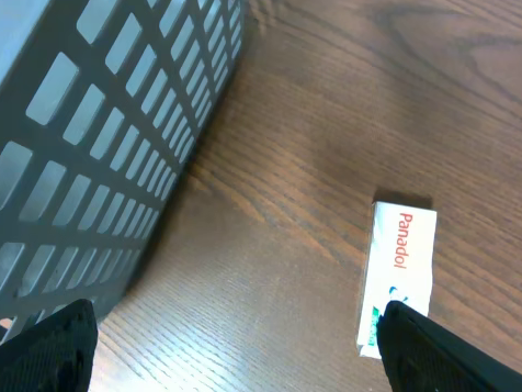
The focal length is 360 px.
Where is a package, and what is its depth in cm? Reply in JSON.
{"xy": [398, 269], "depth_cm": 29.6}
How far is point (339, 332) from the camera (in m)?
0.314
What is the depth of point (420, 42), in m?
0.362
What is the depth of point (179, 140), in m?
0.308
